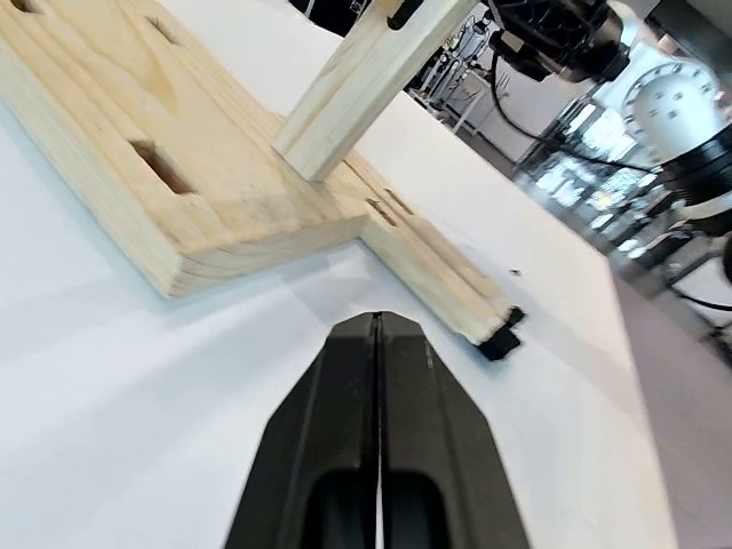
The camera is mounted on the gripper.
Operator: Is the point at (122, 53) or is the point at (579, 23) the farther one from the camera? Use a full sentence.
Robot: For the point at (122, 53) versus the point at (579, 23), the deeper object is the point at (579, 23).
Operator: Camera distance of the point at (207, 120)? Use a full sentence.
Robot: The scene depth at the point at (207, 120) is 0.20 meters.
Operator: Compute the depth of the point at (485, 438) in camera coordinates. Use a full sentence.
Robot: The point at (485, 438) lies at roughly 0.06 meters from the camera.
